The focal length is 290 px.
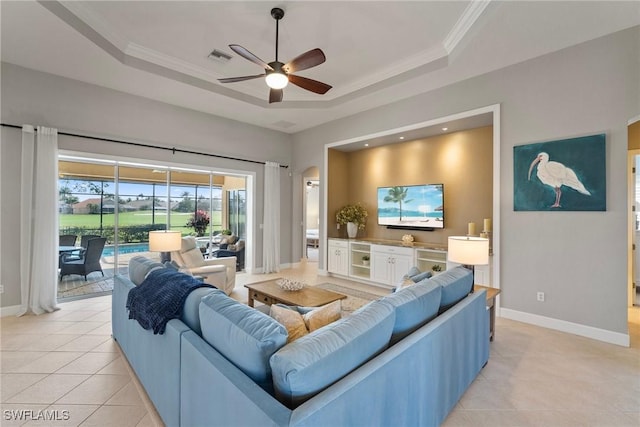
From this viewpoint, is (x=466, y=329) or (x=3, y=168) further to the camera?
(x=3, y=168)

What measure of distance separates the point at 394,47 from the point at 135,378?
15.0 feet

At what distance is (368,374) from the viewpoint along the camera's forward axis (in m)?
1.22

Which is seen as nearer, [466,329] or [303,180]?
[466,329]

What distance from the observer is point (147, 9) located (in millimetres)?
3062

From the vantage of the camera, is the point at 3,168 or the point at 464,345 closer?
the point at 464,345

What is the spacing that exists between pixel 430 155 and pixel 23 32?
577cm

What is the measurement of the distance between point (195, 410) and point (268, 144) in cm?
588

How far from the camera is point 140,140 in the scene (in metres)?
4.89

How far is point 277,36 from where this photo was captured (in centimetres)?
324

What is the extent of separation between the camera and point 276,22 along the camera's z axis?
3.26 metres

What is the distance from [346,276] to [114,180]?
180 inches

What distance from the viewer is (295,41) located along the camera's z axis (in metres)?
3.66

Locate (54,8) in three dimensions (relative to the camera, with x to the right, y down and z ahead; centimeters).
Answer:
(-263, -203, 283)

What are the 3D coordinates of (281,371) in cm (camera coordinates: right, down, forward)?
(-15, 61, 110)

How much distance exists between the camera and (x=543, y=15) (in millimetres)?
2863

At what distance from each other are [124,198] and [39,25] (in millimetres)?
2724

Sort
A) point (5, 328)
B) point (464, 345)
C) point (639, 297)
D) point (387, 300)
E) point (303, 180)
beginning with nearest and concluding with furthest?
1. point (387, 300)
2. point (464, 345)
3. point (5, 328)
4. point (639, 297)
5. point (303, 180)

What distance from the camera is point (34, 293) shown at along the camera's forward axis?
3830 mm

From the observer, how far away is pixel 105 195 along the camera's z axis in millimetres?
4863

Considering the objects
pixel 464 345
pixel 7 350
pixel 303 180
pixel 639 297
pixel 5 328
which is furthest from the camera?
pixel 303 180

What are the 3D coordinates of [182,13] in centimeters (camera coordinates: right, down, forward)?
(-151, -219, 313)

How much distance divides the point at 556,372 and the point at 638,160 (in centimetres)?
405
